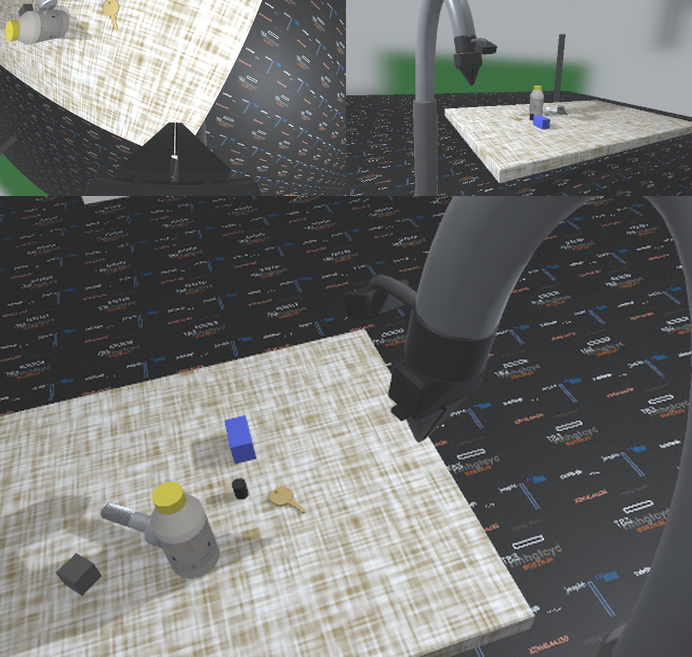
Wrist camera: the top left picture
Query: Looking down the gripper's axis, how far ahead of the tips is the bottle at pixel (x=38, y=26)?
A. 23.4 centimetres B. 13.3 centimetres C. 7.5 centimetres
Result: C
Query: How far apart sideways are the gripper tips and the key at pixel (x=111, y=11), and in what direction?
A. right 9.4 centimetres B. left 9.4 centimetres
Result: B
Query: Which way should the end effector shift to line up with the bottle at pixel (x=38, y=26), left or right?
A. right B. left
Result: B
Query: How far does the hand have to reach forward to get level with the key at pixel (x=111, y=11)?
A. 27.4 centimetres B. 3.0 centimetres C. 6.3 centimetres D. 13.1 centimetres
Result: D
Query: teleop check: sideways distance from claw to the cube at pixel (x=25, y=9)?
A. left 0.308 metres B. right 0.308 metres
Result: A
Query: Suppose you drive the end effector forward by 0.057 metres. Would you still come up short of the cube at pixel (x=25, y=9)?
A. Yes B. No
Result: A
